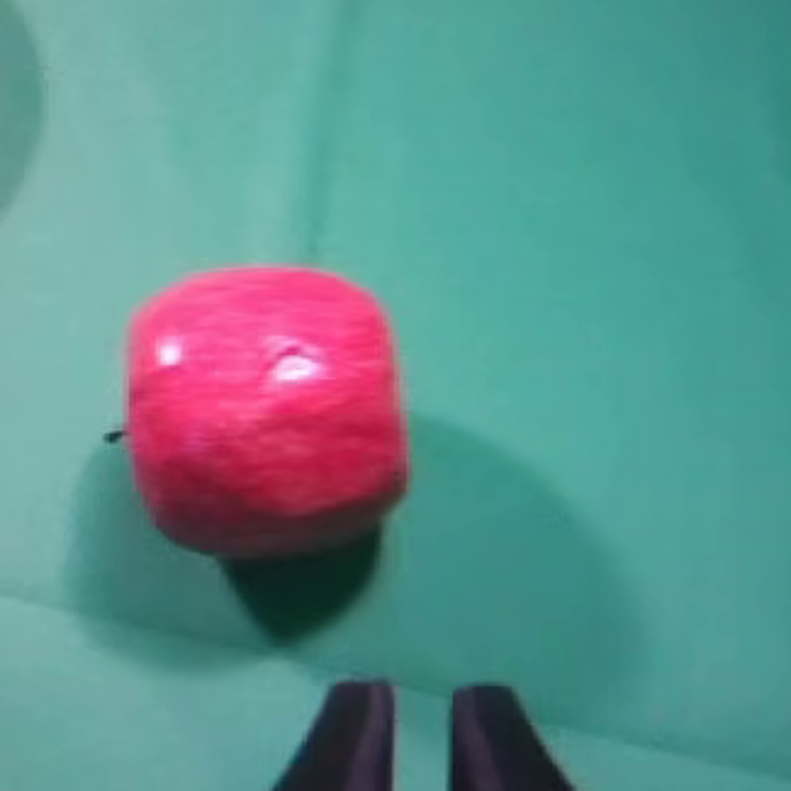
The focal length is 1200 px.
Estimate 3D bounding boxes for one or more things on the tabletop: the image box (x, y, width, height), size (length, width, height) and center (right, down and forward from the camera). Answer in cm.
1. red apple: [127, 265, 282, 295], [6.4, 6.1, 7.9], [-3.2, 1.4, 31.3] cm

